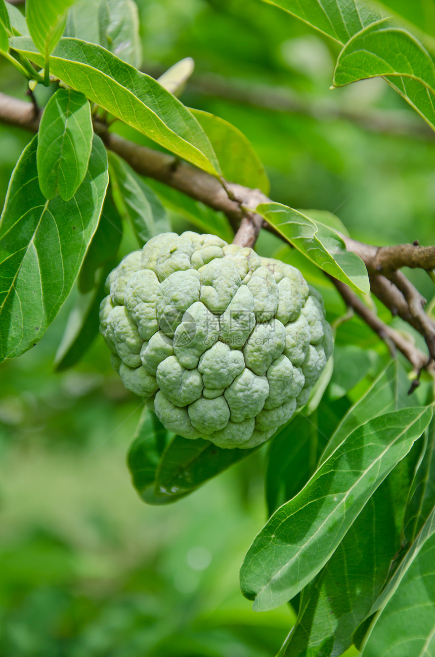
### Can you tell whether the sugar apple fruit at pixel (214,336) is broader than 40 mm?
Yes

### Depth reading at the sugar apple fruit at pixel (214,336)? Report lengths in mm. Number only.
247

